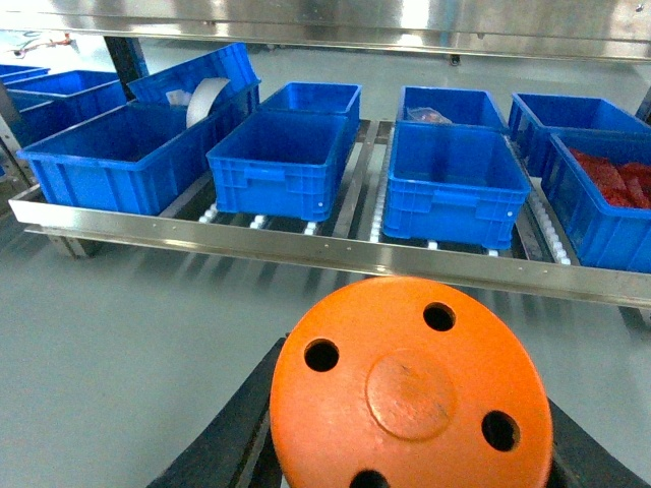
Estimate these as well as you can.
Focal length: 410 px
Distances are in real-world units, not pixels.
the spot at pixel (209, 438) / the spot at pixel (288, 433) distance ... 1.3 cm.
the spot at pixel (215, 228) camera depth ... 105.8 cm.
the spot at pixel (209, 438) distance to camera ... 6.6 cm.
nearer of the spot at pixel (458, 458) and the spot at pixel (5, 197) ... The spot at pixel (458, 458).
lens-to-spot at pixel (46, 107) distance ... 145.5 cm.
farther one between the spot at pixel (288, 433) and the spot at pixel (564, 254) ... The spot at pixel (564, 254).
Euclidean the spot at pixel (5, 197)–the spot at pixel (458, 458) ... 160.8 cm.
